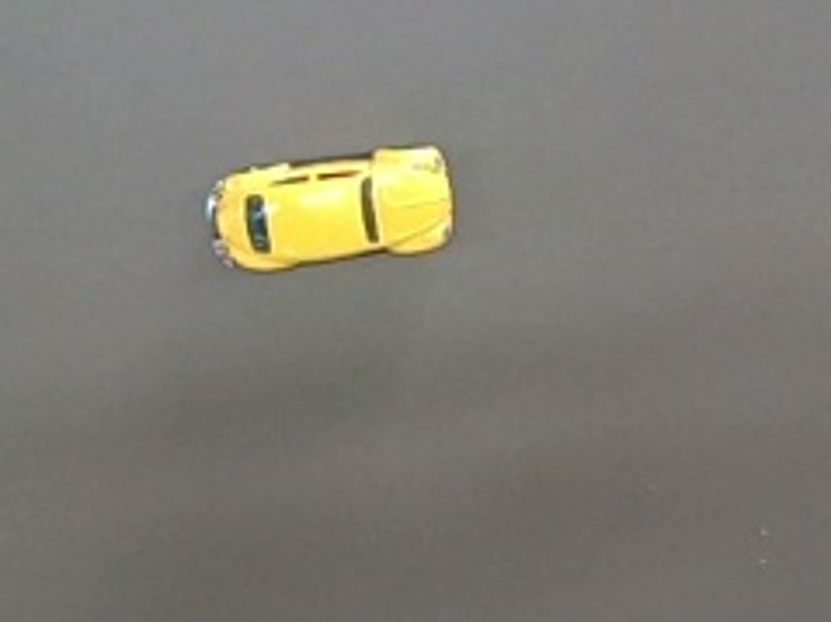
Prompt: I'd like to know the width of the car.
Response: 4.4 centimeters

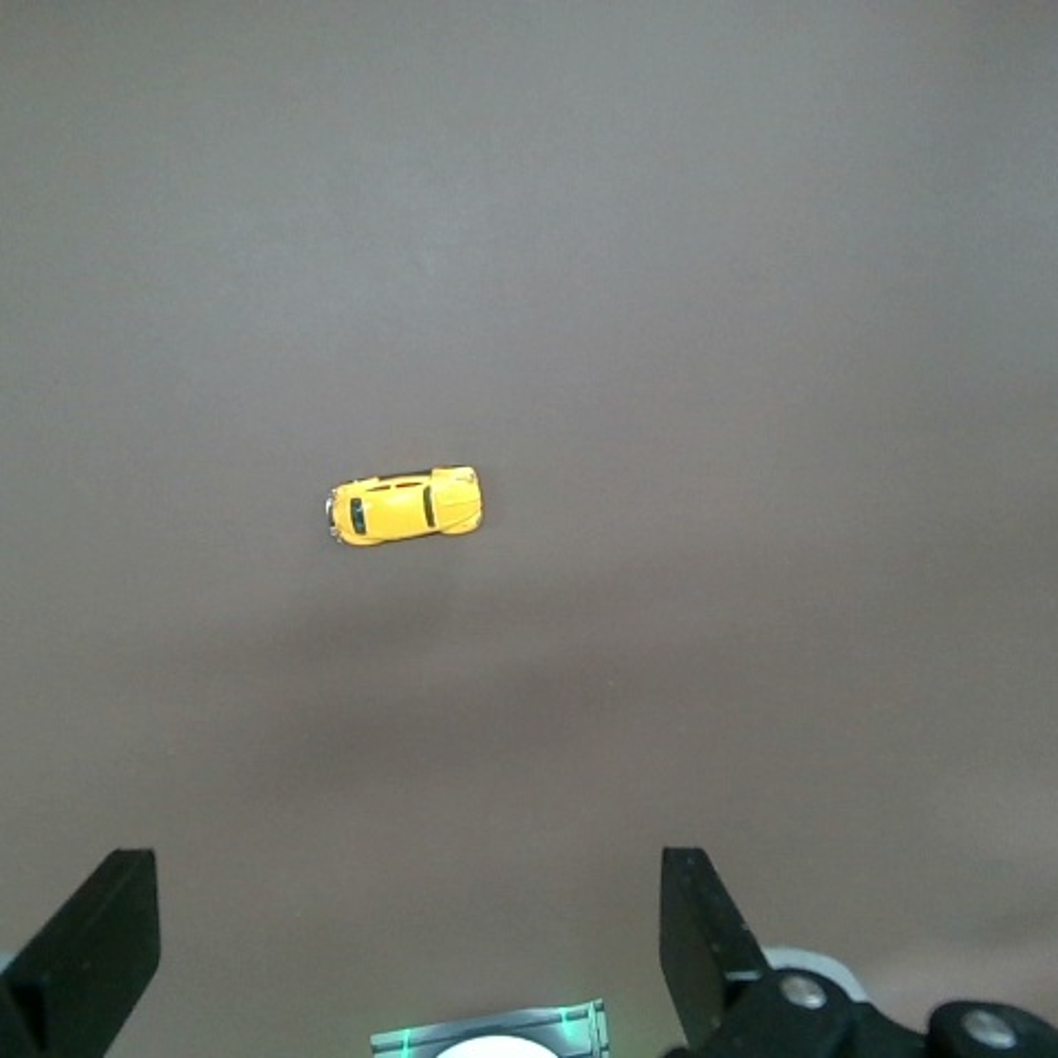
Prompt: I'd like to know the width of the yellow beetle car.
Response: 4.4 centimeters

